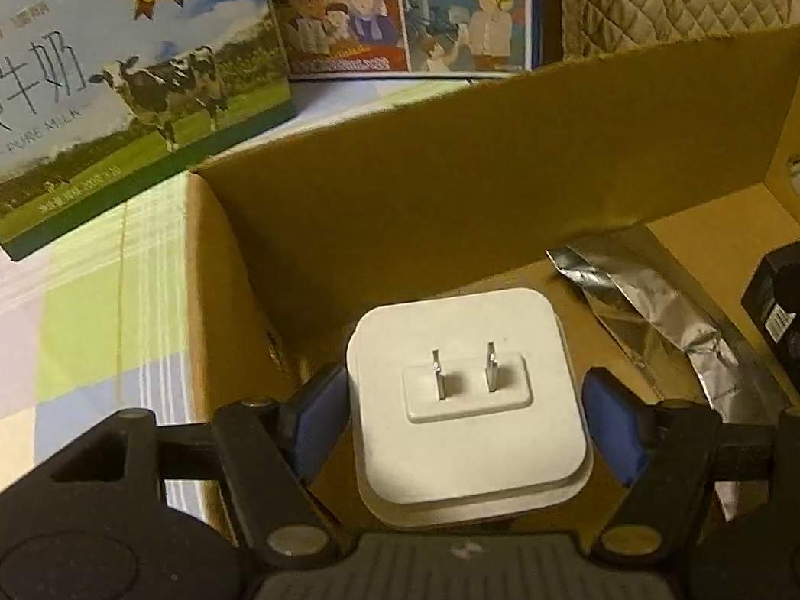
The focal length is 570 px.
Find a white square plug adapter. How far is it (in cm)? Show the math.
Pixel: (468, 423)
Edges: (353, 424), (576, 393)
Span in pixels = √((576 − 353)² + (424 − 393)²) = 225 px
True span ≈ 5.4 cm
Distance = focal length × true span / span in pixels = 570 × 5.4 / 225 = 13.7 cm
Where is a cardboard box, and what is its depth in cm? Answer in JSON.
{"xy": [115, 53], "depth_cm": 31.2}
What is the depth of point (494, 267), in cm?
31.3
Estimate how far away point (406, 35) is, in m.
0.429
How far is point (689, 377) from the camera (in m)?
0.226
